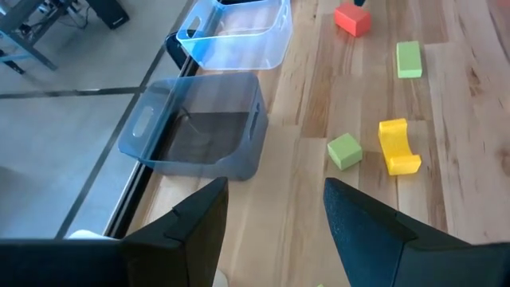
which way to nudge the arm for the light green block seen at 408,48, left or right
right
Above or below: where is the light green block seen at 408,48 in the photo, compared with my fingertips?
above
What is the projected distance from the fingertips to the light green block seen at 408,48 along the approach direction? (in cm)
31.9 centimeters
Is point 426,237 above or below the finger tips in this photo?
below
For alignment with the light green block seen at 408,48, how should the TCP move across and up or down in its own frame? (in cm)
21.8 centimeters to the right; 6.2 centimeters up
